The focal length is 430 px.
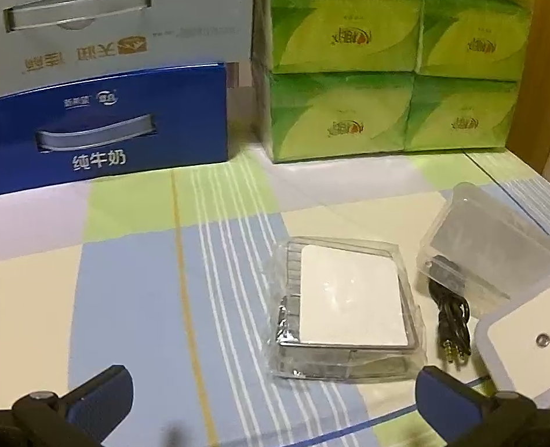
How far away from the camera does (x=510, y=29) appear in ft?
1.151

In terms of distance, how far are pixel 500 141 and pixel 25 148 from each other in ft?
1.562

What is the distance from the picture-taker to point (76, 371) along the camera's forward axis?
20.5 centimetres

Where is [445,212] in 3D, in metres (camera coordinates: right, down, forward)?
(0.106, -0.008, 0.254)

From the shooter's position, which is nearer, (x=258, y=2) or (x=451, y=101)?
(x=258, y=2)

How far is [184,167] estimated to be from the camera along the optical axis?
378mm

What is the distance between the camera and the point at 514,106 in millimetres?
405

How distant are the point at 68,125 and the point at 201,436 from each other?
0.889 ft

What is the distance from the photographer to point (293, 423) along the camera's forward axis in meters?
0.191

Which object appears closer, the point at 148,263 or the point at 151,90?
the point at 148,263

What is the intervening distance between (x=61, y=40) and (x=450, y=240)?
1.037ft

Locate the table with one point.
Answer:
(47, 266)

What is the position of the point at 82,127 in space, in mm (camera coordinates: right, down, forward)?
(-161, -83, 332)

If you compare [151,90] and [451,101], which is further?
[451,101]

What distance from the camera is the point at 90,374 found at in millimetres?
205

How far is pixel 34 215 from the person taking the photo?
315mm

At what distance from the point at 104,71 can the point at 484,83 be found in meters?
0.351

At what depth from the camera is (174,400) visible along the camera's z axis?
197 mm
